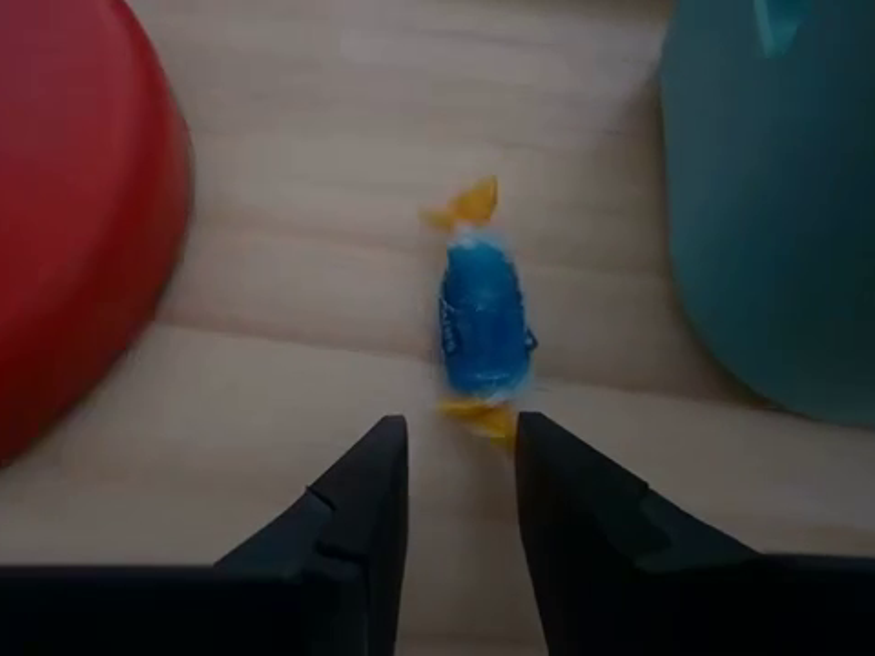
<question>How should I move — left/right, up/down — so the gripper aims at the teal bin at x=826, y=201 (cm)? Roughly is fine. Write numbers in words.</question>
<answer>five centimetres to the right and four centimetres up</answer>
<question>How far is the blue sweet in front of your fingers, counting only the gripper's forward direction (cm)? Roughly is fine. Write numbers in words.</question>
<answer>two centimetres</answer>
